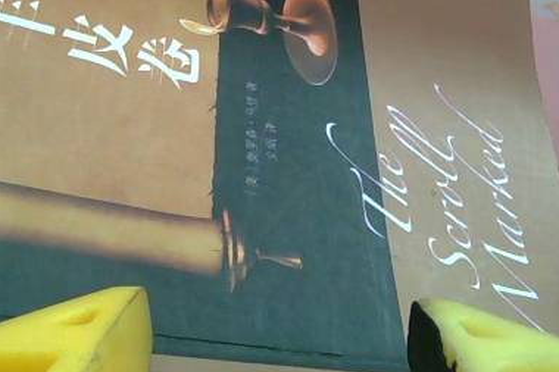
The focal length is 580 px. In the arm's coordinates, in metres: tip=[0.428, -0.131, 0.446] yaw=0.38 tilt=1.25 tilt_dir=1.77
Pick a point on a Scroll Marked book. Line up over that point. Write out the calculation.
Scroll Marked book: at (177, 102)
Going straight down, the gripper lands at: (233, 366)
Error right in the image ≈ -0.019 m
Error up in the image ≈ 0.054 m
Image right, in the arm's axes = (cos(yaw), sin(yaw)) = (cos(0.38), sin(0.38)) = (0.929, 0.371)
Image up, in the arm's axes = (-sin(yaw), cos(yaw)) = (-0.371, 0.929)
Move = error right * image right + error up * image up = -0.019 * (0.929, 0.371) + 0.054 * (-0.371, 0.929) = (-0.038, 0.043) m
New position = tip + move = (0.428, -0.131) + (-0.038, 0.043) = (0.390, -0.088) m
Distance to move = sqrt((-0.038)^2 + 0.043^2) = 0.057 m
Already lined up (within 0.02 m)? 0.057 >= 0.02, so no
